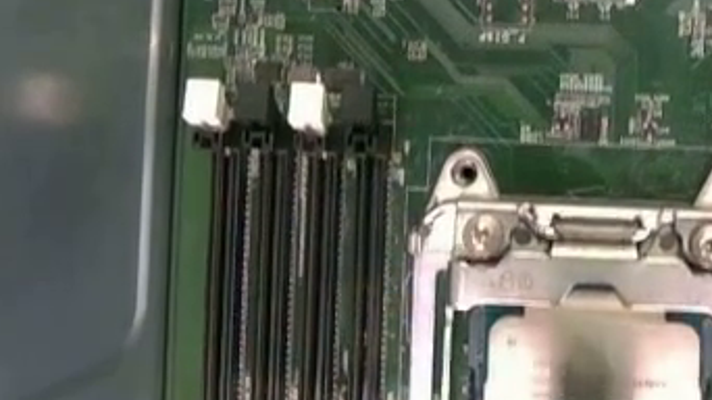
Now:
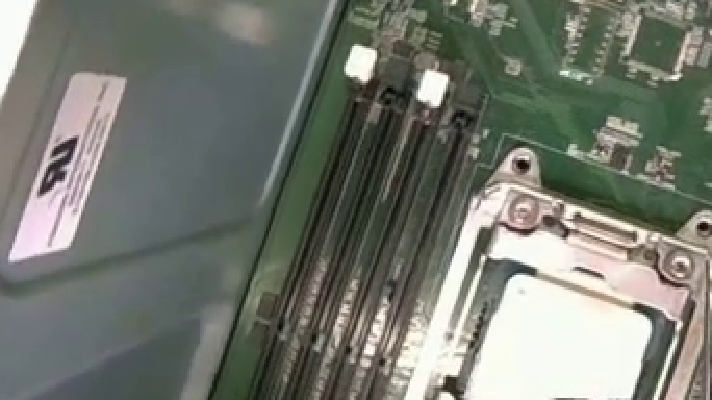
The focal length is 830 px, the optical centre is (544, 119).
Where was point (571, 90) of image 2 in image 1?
[501, 57]
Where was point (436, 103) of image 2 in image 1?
[318, 125]
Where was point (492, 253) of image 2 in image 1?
[458, 301]
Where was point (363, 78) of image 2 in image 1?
[213, 121]
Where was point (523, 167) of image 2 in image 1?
[468, 176]
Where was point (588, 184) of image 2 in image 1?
[559, 173]
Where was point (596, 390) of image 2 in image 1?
out of view
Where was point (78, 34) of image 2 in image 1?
out of view
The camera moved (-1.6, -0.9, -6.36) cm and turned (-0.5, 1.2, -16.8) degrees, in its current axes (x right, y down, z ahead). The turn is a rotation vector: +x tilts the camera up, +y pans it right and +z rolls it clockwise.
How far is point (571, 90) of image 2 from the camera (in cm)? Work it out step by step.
Match in image 1: (501, 57)
Lens distortion: small
Without the rotation = (501, 57) rotated by (0.5, -1.2, 16.8) degrees = (505, 37)
Shift in x = 505 - 571 = -66 px
Pixels from centre = 505 - 544 = -39 px
Depth = (focal length * move right - pixels from centre * move ahead) / shift = (830 * (-1.6) - (-39) * (-6.36)) / (-66) = (-1328 - 248.04) / (-66) = -1576.04 / (-66) = 23.9 cm
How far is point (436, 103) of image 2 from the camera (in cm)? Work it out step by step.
Match in image 1: (318, 125)
Lens distortion: small
Without the rotation = (318, 125) rotated by (0.5, -1.2, 16.8) degrees = (308, 49)
Shift in x = 308 - 436 = -128 px
Pixels from centre = 308 - 544 = -236 px
Depth = (focal length * move right - pixels from centre * move ahead) / shift = (830 * (-1.6) - (-236) * (-6.36)) / (-128) = (-1328 - 1500.96) / (-128) = -2828.96 / (-128) = 22.1 cm
